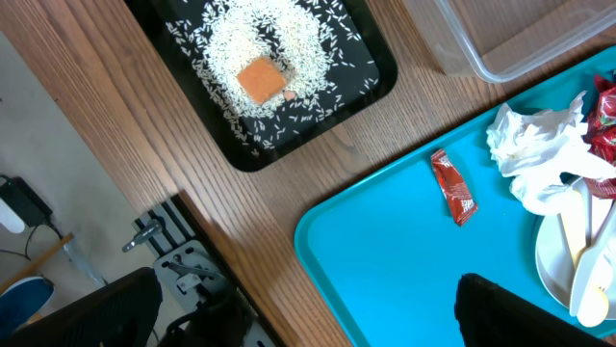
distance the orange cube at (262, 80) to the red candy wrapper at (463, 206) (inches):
9.7
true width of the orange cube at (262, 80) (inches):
1.5
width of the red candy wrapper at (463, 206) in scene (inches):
0.9
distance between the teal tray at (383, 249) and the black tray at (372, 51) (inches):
8.6
